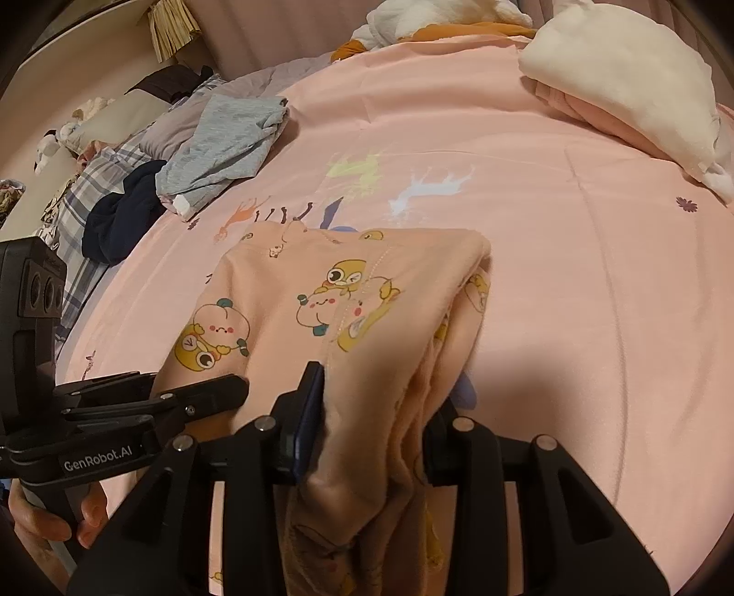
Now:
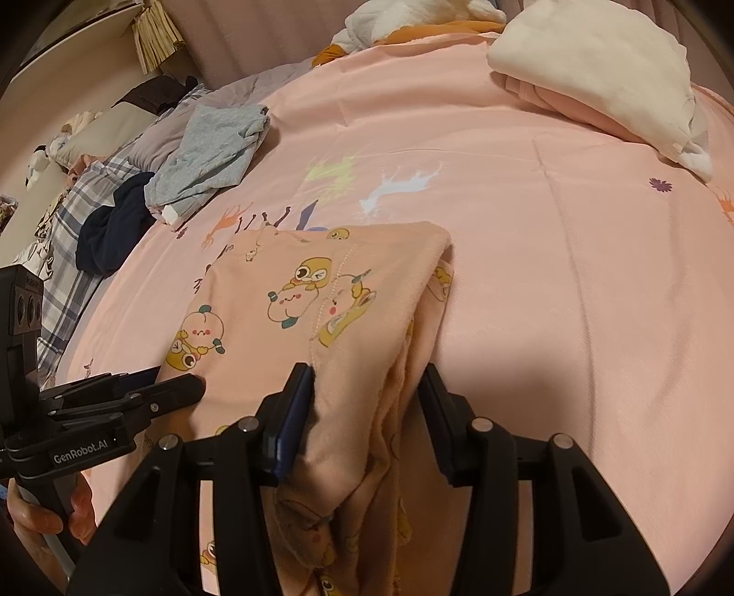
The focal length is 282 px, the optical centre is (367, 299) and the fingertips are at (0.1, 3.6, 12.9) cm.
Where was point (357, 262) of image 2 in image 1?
[390, 265]
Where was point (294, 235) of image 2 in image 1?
[324, 234]
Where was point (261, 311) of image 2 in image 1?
[289, 313]
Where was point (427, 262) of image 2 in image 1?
[460, 265]
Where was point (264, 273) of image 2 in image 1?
[293, 274]
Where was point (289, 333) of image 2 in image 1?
[321, 341]
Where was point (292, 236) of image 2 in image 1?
[323, 236]
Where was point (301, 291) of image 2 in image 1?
[335, 296]
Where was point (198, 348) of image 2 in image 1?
[218, 347]
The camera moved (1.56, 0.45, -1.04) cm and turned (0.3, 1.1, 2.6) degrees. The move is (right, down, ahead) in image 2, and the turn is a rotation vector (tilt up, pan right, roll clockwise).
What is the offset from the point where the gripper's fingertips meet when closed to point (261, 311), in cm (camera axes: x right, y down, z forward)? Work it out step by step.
Match in image 1: (289, 313)
Lens distortion: too large to triangulate
Estimated depth ≈ 16.0 cm
Right of the camera ≈ -6.4 cm
Down from the camera ≈ 0.7 cm
From the fingertips = (right, down, depth) − fingertips = (-6.4, 0.7, 16.0) − (0.1, 3.6, 12.9) = (-6.5, -2.9, 3.1) cm
Would the fingertips close on that exact spot? no
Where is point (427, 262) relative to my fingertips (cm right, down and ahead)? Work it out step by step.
Match in image 1: (460, 265)
Lens distortion: too large to triangulate
Estimated depth ≈ 13.0 cm
Right of the camera = (x − centre x) × depth / focal length = (427 − 367) × 13.0 / 282 = 2.8 cm
Down from the camera = (y − centre y) × depth / focal length = (262 − 299) × 13.0 / 282 = -1.7 cm
From the fingertips = (right, down, depth) − fingertips = (2.8, -1.7, 13.0) − (0.1, 3.6, 12.9) = (2.7, -5.3, 0.1) cm
Would the fingertips close on that exact spot? no
